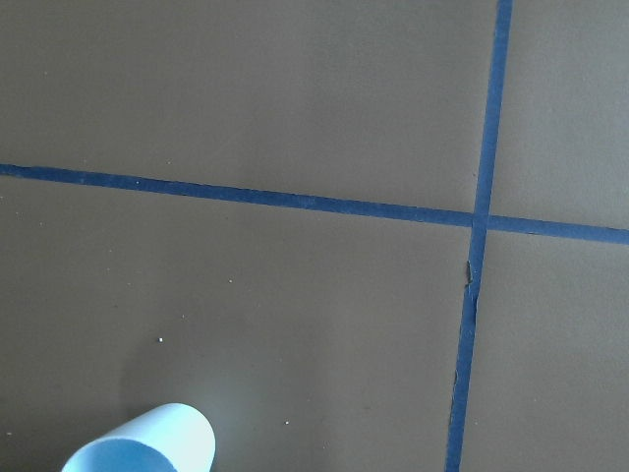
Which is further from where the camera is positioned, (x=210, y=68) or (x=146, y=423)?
(x=210, y=68)

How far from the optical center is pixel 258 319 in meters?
0.325

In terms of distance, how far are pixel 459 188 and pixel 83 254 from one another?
0.275 meters

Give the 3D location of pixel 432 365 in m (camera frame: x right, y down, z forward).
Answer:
(0.082, 0.091, 0.317)

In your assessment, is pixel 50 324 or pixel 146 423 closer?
pixel 146 423

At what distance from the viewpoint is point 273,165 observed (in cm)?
32.5

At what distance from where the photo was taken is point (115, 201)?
1.087 feet

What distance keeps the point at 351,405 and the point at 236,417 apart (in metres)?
0.083

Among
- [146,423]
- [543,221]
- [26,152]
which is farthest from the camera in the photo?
[26,152]

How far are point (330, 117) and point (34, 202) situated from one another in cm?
22.6

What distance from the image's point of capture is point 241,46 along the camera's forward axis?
32.8cm

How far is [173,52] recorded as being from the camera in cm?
33.0

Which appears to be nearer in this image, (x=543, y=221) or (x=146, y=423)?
(x=146, y=423)

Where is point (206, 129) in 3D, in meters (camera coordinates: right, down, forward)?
(-0.079, -0.076, 0.328)

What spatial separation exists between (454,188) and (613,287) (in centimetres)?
12.8

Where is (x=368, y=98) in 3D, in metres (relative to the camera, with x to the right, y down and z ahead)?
(0.037, -0.096, 0.322)

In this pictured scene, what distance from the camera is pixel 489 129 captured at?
0.317 meters

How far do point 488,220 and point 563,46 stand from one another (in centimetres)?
13.2

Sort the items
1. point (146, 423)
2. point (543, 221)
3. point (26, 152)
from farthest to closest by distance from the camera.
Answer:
point (26, 152), point (543, 221), point (146, 423)

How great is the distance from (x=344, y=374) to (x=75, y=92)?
28.3 centimetres

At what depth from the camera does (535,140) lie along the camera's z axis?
0.316 m

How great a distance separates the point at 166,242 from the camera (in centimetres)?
32.9

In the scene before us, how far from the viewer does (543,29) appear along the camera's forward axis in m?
0.316
